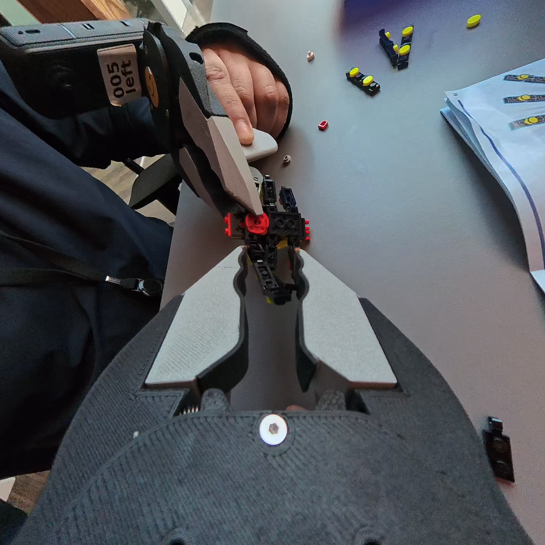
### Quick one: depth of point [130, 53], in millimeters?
Looks like 170mm.

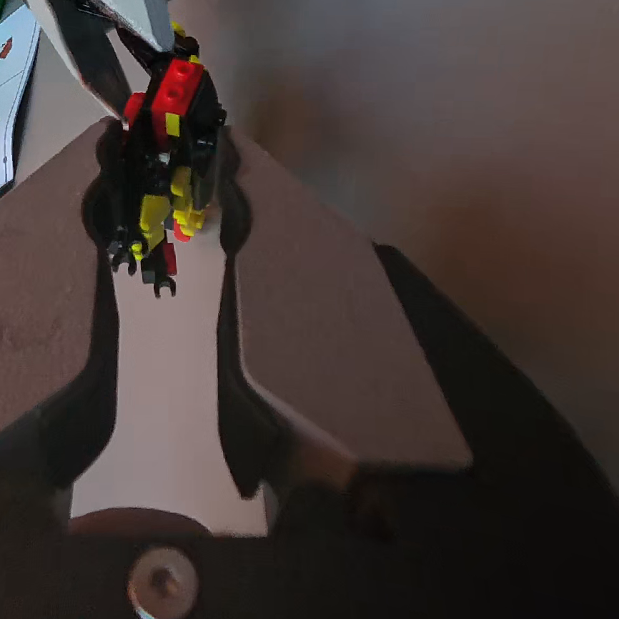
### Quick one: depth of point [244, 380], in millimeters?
Looks like 76mm.

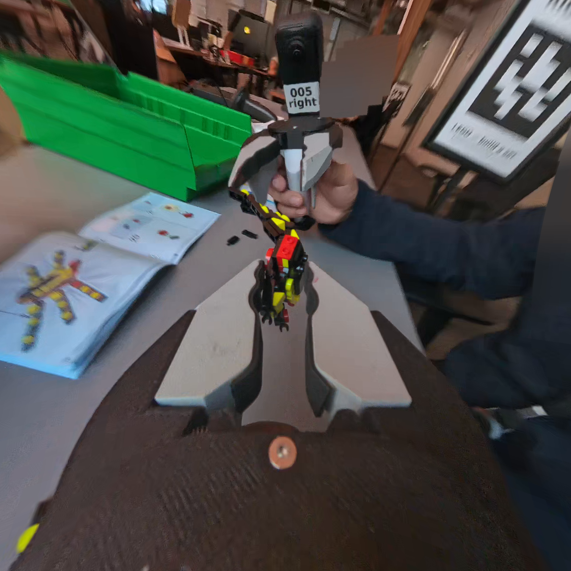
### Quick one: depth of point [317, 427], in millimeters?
Looks like 170mm.

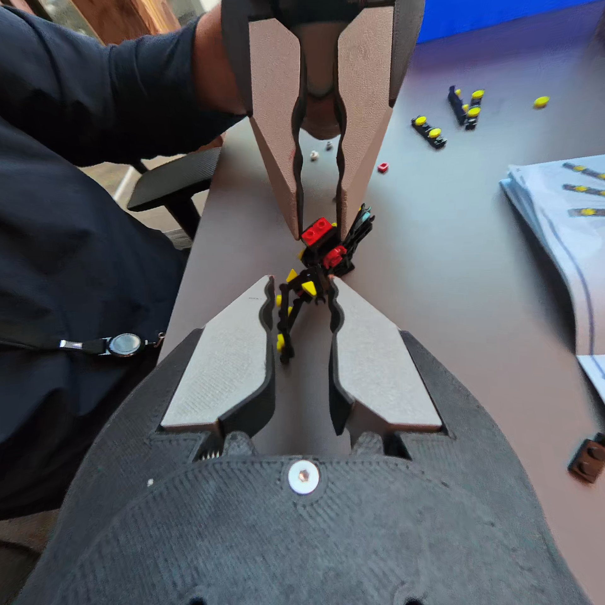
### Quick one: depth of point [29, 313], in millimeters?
Looks like 209mm.

